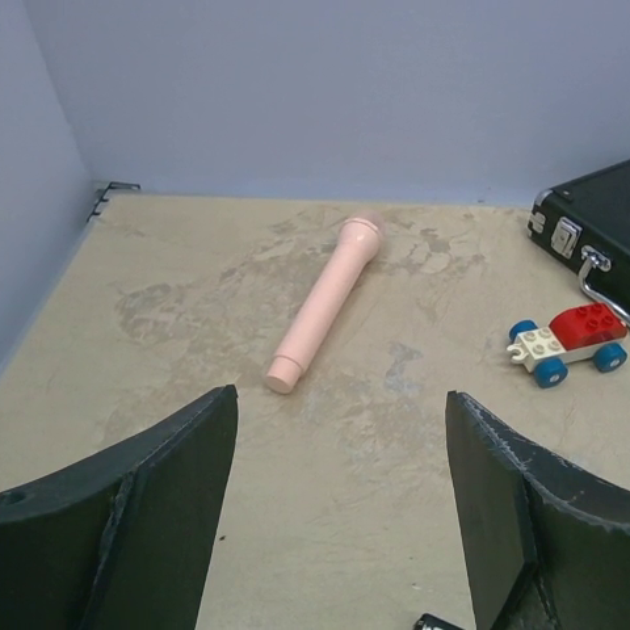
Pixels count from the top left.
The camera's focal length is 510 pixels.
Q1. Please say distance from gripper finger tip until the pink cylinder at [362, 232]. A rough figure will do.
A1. About 16 in straight-line.

